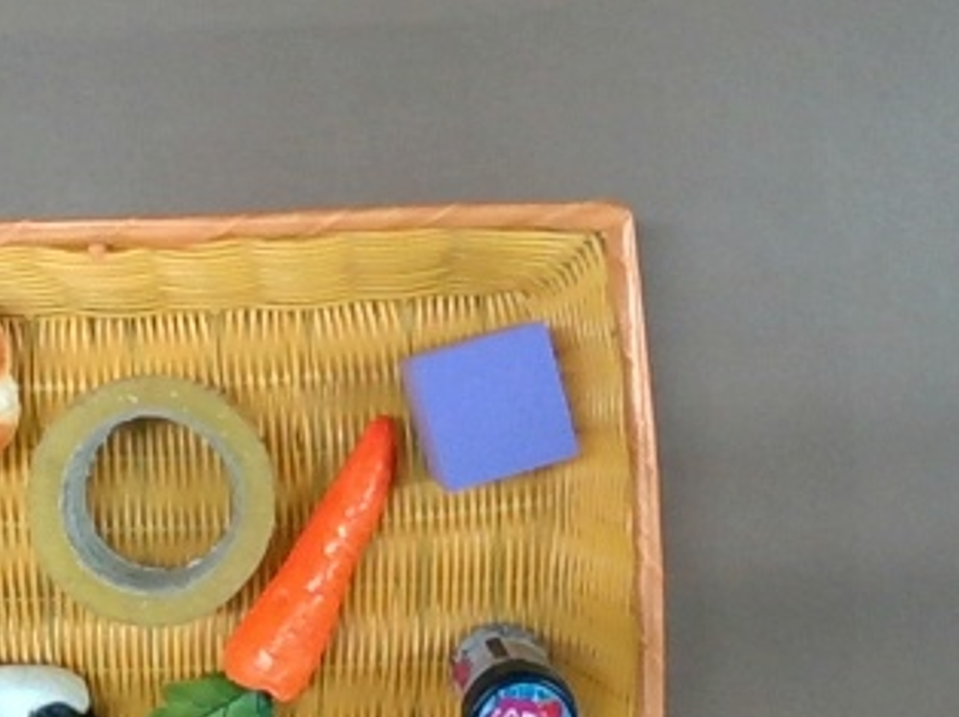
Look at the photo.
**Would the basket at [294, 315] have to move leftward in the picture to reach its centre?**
No

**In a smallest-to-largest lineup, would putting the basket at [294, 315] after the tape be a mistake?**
No

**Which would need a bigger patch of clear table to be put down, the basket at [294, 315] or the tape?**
The basket

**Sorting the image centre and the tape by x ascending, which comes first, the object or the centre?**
The object

